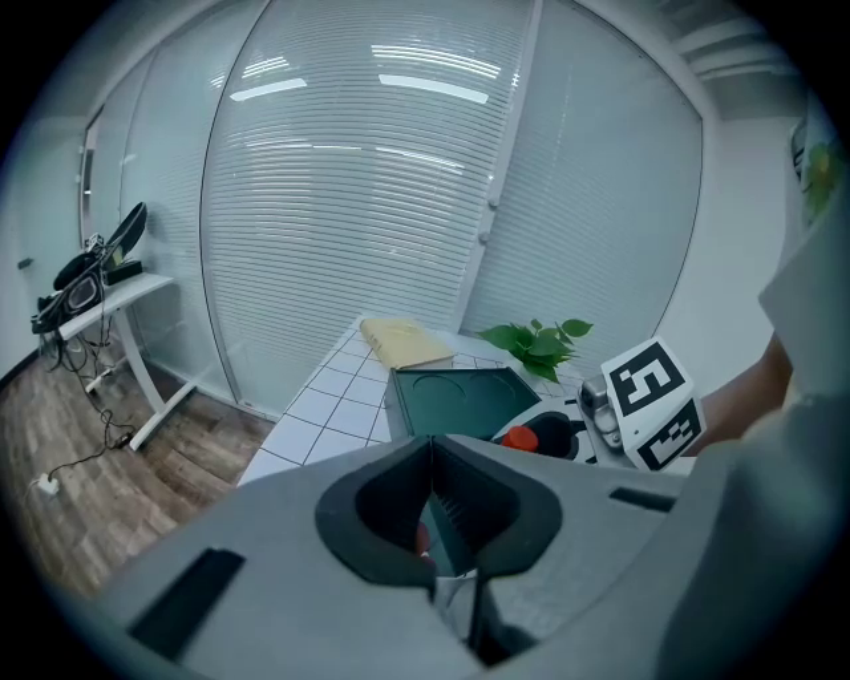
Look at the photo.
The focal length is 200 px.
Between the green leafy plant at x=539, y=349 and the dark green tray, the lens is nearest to the dark green tray.
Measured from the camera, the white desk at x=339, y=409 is 303 millimetres away.
